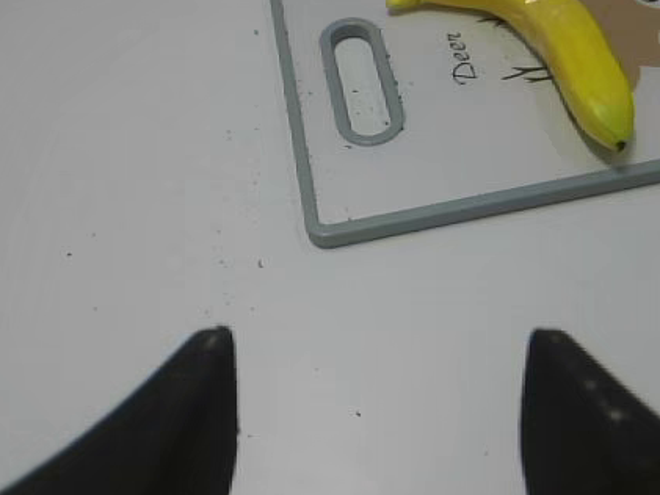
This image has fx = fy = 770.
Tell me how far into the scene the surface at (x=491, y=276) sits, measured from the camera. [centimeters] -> about 38.3 centimeters
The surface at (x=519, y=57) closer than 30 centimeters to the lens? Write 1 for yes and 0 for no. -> 0
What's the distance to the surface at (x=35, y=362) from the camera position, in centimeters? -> about 39.5 centimeters
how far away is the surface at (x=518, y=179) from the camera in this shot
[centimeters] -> about 40.5 centimeters
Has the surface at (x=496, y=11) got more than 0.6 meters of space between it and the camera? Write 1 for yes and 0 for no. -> 0
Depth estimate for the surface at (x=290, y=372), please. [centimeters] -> about 37.1 centimeters
